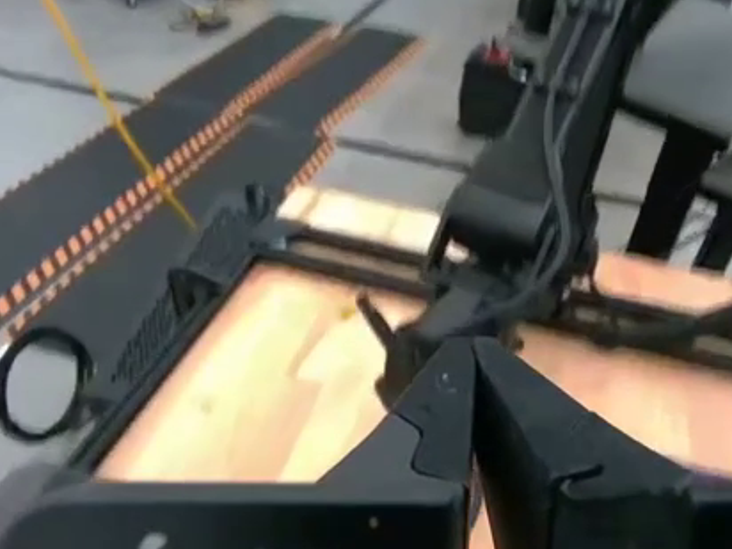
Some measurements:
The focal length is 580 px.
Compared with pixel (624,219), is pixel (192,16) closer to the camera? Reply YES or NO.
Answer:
NO
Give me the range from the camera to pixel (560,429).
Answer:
0.07 m
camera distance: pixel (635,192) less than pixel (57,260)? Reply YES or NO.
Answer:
NO
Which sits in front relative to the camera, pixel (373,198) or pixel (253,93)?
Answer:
pixel (373,198)
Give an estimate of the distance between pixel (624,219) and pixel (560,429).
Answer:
2.45 m
